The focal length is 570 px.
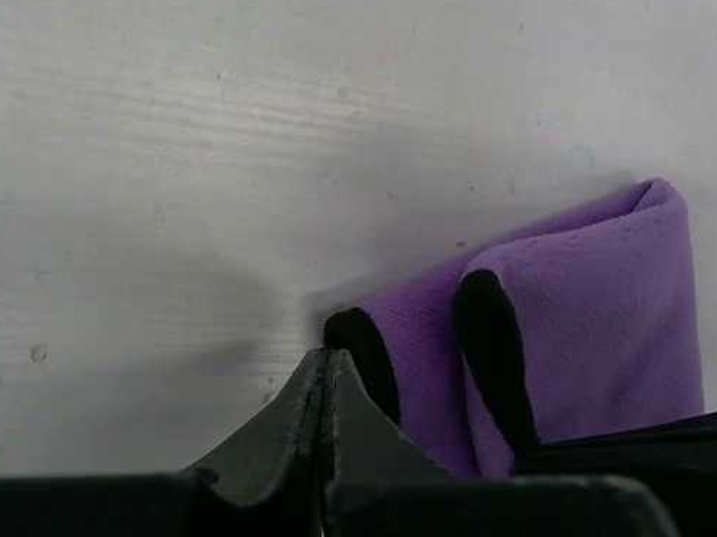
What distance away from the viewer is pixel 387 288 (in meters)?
0.189

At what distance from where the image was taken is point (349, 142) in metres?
0.177

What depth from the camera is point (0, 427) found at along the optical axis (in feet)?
0.480

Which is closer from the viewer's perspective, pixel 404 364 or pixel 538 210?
pixel 404 364

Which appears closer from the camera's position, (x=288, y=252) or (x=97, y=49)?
(x=97, y=49)

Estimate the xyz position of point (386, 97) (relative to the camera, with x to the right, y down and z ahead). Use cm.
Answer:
(0.9, -5.5, 18.0)

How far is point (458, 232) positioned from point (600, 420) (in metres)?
0.086

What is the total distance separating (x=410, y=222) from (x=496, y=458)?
80 millimetres

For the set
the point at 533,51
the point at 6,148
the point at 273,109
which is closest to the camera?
the point at 6,148

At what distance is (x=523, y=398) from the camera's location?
17.7 centimetres

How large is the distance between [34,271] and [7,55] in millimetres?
54

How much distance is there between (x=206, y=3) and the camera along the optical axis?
0.154 metres

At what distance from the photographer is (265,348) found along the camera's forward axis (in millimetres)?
174

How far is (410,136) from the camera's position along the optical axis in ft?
0.608

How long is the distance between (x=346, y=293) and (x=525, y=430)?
70 millimetres

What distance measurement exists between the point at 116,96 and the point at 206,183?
0.105 ft

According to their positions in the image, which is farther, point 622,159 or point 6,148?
point 622,159

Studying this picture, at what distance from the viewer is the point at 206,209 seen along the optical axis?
0.161 meters

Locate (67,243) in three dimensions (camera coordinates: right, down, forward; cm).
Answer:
(-7.6, -0.6, 14.8)

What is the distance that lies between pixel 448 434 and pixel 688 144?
0.169 m

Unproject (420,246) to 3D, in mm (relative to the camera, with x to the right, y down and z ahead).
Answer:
(21, -7, 192)

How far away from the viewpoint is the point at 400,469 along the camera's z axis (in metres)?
0.075

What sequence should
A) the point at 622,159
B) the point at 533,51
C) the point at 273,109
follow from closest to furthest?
the point at 273,109, the point at 533,51, the point at 622,159
